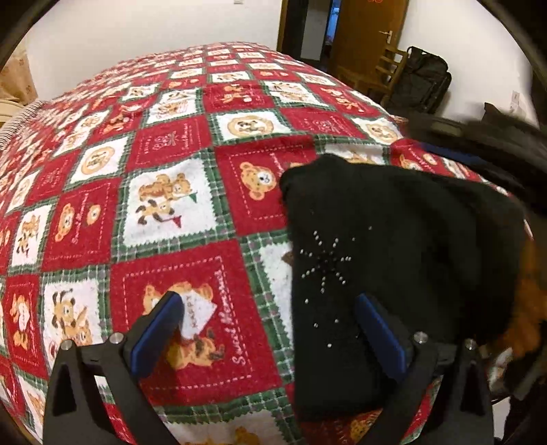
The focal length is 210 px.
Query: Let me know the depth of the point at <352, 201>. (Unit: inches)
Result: 5.0 inches
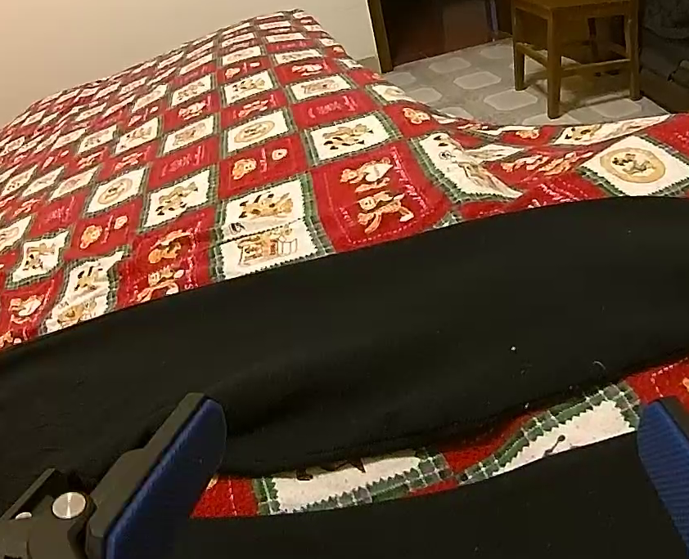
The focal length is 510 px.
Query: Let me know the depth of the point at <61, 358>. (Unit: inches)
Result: 14.5 inches
